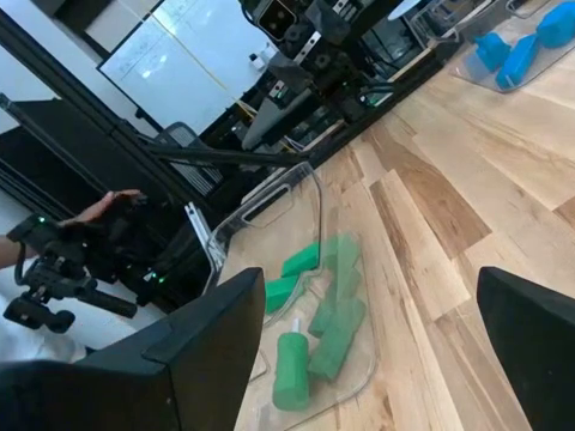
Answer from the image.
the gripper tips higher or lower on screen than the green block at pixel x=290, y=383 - higher
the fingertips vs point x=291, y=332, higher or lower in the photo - higher
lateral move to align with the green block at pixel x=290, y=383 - left by 5.1 centimeters
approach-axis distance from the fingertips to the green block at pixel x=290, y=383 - 15.3 centimeters
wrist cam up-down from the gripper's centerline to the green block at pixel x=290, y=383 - down by 18.4 centimeters
